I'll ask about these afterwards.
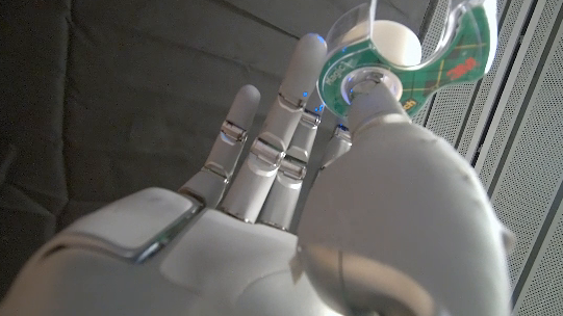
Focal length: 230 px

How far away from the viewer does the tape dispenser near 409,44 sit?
It's roughly 10.8cm from the lens.
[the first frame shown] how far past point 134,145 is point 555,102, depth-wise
Point 555,102 is farther by 44.6cm.
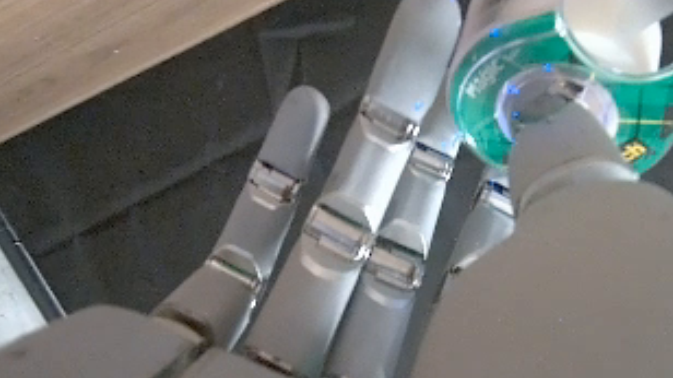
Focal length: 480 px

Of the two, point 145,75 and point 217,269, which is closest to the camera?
Pretty sure it's point 217,269.
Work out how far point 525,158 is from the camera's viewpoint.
Around 9.6cm.
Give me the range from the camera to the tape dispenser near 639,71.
Depth: 10.6cm.
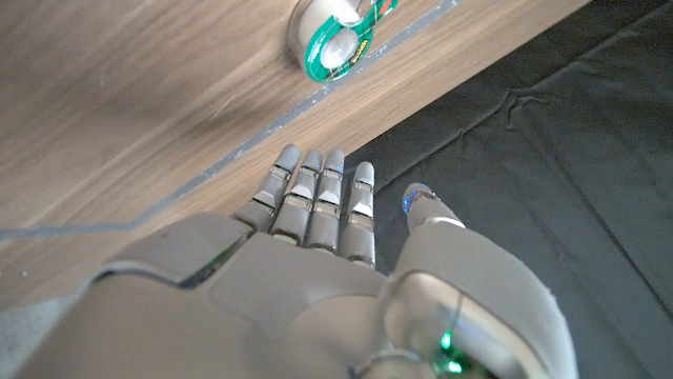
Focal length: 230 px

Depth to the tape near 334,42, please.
It's roughly 15.8cm from the lens.
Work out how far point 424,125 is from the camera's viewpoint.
Roughly 50.0cm.
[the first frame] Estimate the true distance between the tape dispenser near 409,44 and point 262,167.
8.8cm or so.
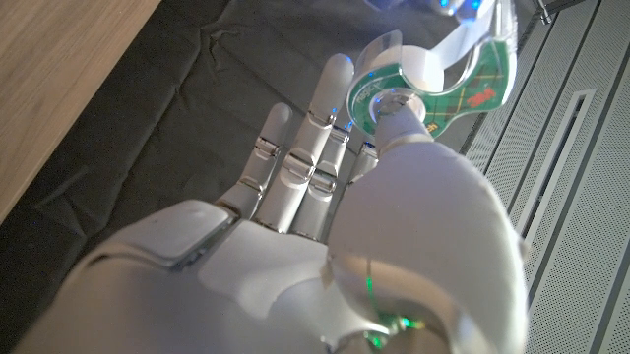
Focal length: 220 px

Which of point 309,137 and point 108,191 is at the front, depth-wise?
It looks like point 309,137 is nearer.
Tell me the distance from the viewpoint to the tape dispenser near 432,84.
I'd say 10.5cm.
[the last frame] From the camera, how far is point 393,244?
Looks like 4.9cm.
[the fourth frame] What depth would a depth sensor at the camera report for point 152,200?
It's about 42.8cm away.
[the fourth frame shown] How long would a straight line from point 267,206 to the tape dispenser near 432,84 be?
Looks like 9.8cm.
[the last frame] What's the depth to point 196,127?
The camera is 44.3cm from point 196,127.
